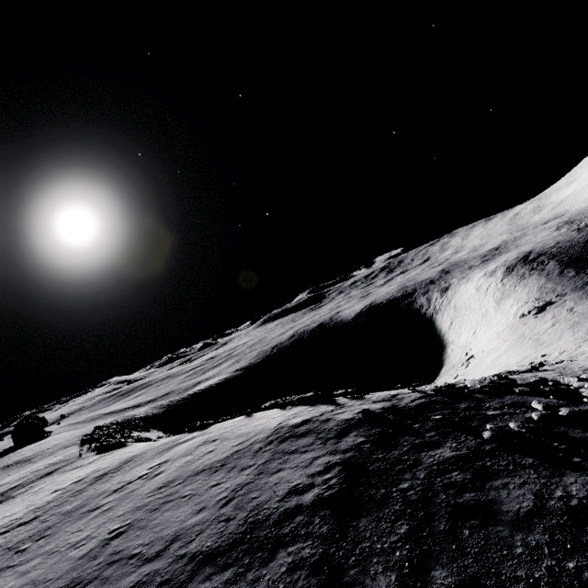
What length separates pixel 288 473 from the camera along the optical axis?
1220cm

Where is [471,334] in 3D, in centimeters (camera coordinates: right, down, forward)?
(3732, 858, 6172)

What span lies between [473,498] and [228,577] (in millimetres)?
7499

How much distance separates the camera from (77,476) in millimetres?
23438

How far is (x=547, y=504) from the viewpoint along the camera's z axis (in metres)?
8.09

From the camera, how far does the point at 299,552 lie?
331 inches

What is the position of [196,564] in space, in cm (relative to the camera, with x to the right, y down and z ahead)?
(-300, 828, 900)

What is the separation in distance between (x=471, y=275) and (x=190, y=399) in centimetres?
8137

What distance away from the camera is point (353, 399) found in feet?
63.1

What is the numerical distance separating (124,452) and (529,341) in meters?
53.2

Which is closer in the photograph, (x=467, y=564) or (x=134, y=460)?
(x=467, y=564)

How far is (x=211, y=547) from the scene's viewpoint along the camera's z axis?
31.1 feet

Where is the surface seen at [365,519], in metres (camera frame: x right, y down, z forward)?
(2.16, 6.85, 8.93)

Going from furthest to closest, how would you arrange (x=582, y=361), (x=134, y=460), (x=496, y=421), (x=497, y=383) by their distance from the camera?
(x=582, y=361) → (x=134, y=460) → (x=497, y=383) → (x=496, y=421)

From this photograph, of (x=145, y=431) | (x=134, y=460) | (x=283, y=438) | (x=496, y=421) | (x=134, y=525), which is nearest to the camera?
(x=134, y=525)

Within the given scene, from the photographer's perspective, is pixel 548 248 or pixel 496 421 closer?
pixel 496 421

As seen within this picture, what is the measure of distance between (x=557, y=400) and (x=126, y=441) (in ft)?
138

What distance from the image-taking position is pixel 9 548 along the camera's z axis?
14820 millimetres

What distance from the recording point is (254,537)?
30.8 feet

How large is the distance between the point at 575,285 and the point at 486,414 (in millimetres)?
50611

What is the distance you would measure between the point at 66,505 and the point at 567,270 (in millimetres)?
73009

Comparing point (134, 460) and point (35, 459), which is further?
point (35, 459)

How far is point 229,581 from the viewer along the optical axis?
8.16 metres
